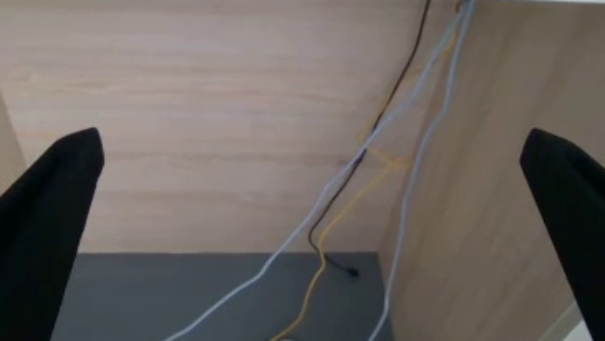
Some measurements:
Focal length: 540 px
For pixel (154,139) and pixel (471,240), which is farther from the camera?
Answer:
pixel (154,139)
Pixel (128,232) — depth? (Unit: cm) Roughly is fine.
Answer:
118 cm
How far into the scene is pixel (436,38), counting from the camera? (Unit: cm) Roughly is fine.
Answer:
86 cm
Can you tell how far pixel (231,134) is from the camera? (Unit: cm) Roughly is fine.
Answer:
100 cm
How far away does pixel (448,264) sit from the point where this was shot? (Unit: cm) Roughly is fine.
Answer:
91 cm
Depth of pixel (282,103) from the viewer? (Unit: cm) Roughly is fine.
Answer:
96 cm
